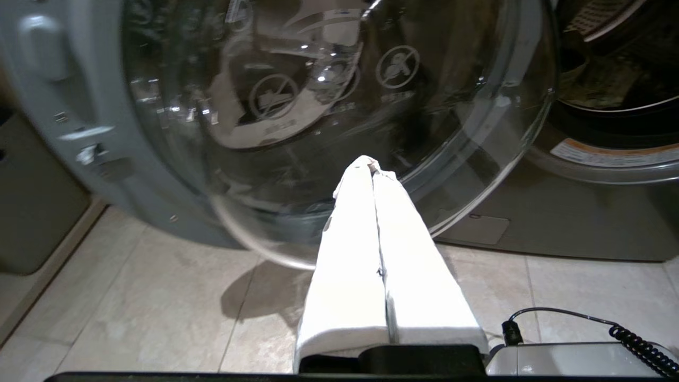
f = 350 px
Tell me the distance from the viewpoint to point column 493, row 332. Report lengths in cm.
75.9 centimetres.

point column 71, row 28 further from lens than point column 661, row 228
No.

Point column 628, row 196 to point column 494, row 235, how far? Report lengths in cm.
26.7 centimetres.

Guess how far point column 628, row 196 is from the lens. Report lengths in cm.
67.8 centimetres.

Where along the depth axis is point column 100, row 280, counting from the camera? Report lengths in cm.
86.1 centimetres.

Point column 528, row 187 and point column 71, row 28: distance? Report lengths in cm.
73.3 centimetres.

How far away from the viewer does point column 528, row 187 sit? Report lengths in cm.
69.3 centimetres.

